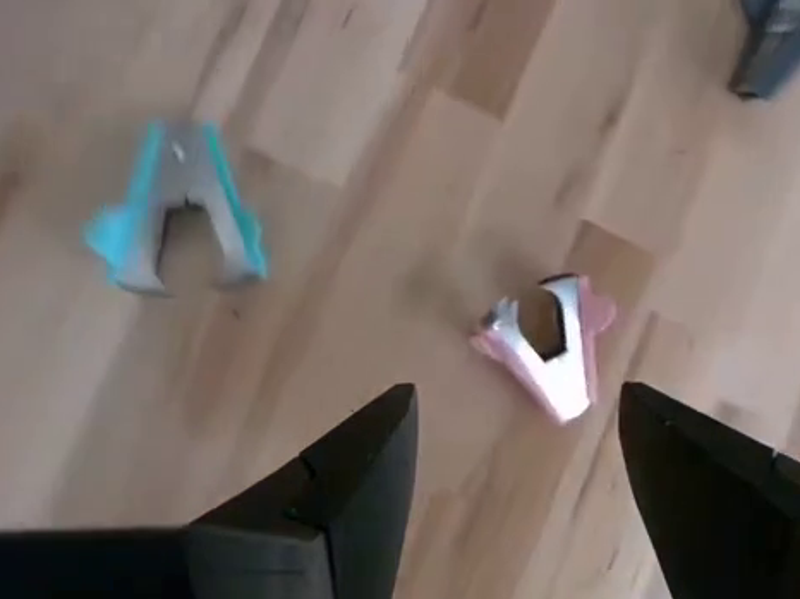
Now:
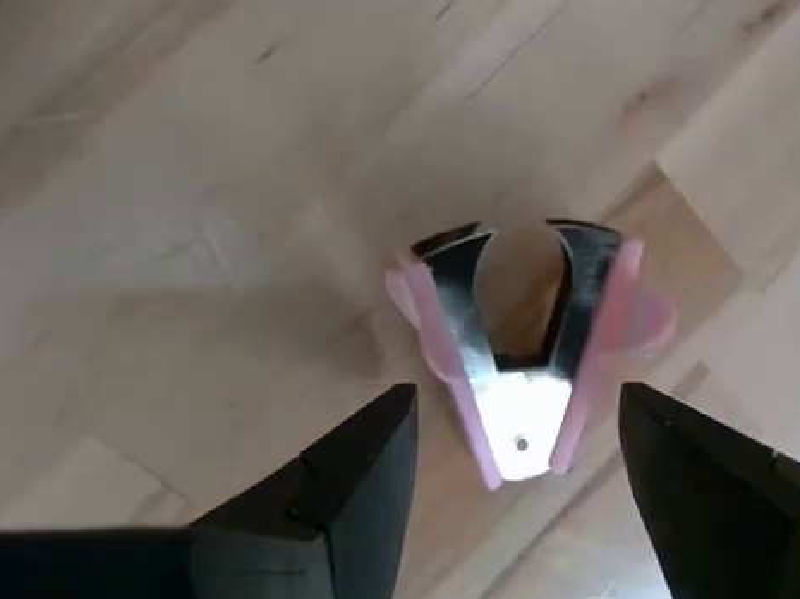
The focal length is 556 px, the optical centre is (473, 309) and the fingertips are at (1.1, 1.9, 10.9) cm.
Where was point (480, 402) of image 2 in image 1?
[542, 381]
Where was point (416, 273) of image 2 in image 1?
[488, 332]
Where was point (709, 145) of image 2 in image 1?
[608, 196]
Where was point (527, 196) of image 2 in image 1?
[524, 268]
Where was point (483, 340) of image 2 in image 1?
[531, 350]
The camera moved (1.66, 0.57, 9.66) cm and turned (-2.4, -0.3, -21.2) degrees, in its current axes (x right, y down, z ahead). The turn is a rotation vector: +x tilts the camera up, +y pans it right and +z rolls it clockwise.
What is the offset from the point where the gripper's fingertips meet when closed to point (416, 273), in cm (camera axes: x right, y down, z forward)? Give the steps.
Match in image 1: (488, 332)
Lens distortion: small
With the camera's turn undone = (488, 332) rotated by (2.4, 0.3, 21.2) degrees = (486, 314)
Shift in x = 486 - 416 = 70 px
Pixels from centre = 486 - 473 = 13 px
Depth = (focal length * move right - pixels from centre * move ahead) / shift = (556 * 1.66 - 13 * 9.66) / 70 = (922.96 - 125.58) / 70 = 797.38 / 70 = 11.4 cm
Right of the camera = (x - centre x) * depth / focal length = (416 - 473) * 11.4 / 556 = -1.2 cm
Down from the camera = (y - centre y) * depth / focal length = (273 - 309) * 11.4 / 556 = -0.7 cm
Offset = (right, down, depth) - fingertips = (-1.2, -0.7, 11.4) - (1.1, 1.9, 10.9) = (-2.3, -2.6, 0.5) cm
Between the fingers? no
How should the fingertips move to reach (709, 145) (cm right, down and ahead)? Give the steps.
Match in image 1: (608, 196)
Lens distortion: small
With the camera's turn undone = (608, 196) rotated by (2.4, 0.3, 21.2) degrees = (648, 230)
Shift in y = 230 - 145 = 85 px
Pixels from centre = 230 - 309 = -79 px
Depth = (focal length * move down - pixels from centre * move ahead) / shift = (556 * 0.57 - (-79) * 9.66) / 85 = (316.92 - (-763.14)) / 85 = 1080.06 / 85 = 12.7 cm
Right of the camera = (x - centre x) * depth / focal length = (709 - 473) * 12.7 / 556 = 5.4 cm
Down from the camera = (y - centre y) * depth / focal length = (145 - 309) * 12.7 / 556 = -3.7 cm
Offset = (right, down, depth) - fingertips = (5.4, -3.7, 12.7) - (1.1, 1.9, 10.9) = (4.3, -5.6, 1.8) cm
Between the fingers? no
